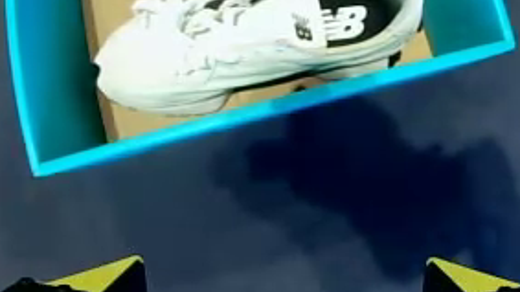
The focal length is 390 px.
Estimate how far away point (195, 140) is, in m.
0.380
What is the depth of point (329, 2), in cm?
33.7
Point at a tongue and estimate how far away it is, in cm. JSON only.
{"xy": [287, 17], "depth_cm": 28.2}
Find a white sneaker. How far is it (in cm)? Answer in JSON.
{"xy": [184, 54], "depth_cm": 29.0}
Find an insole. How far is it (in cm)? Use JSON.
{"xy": [357, 17], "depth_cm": 33.8}
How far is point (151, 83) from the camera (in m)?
0.304
